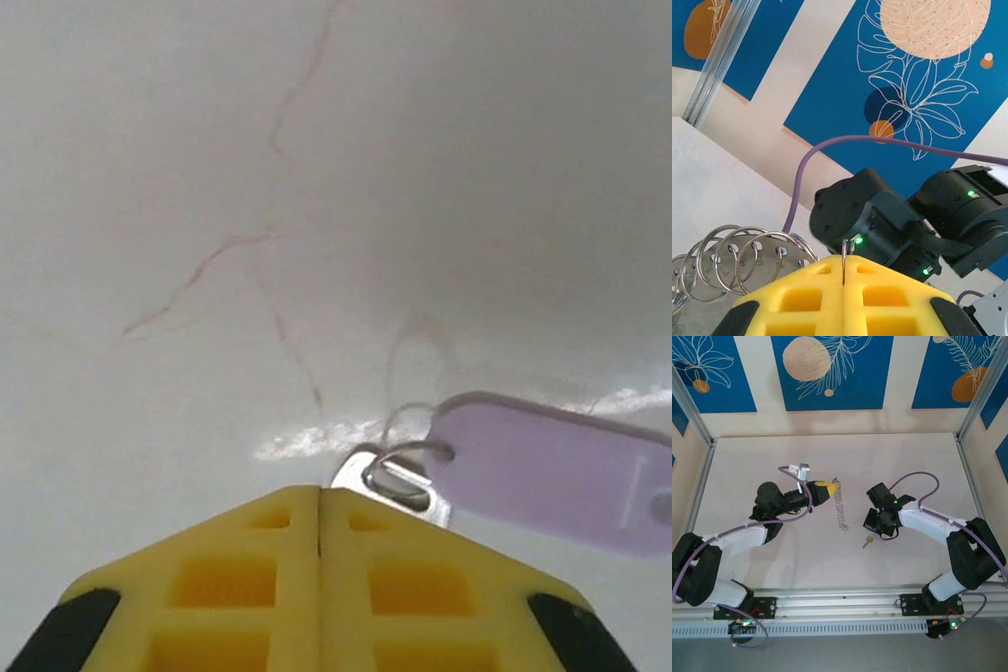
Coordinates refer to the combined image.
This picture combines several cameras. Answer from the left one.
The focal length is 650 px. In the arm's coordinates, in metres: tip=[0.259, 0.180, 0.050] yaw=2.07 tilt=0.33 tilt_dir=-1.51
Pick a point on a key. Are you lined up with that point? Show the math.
Key: at (542, 474)
Going straight down, the gripper lands at: (379, 398)
Offset right in the image ~ 0.031 m
Offset up in the image ~ -0.010 m
Image right, in the arm's axes = (cos(yaw), sin(yaw)) = (cos(2.07), sin(2.07)) = (-0.479, 0.878)
Image up, in the arm's axes = (-sin(yaw), cos(yaw)) = (-0.878, -0.479)
Move = offset right * image right + offset up * image up = 0.031 * (-0.479, 0.878) + (-0.010) * (-0.878, -0.479) = (-0.006, 0.032) m
Goal = tip + move = (0.259, 0.180) + (-0.006, 0.032) = (0.253, 0.212) m
Distance to move = sqrt((-0.006)**2 + 0.032**2) = 0.033 m
Lined up (within 0.02 m)? 0.033 >= 0.02, so no
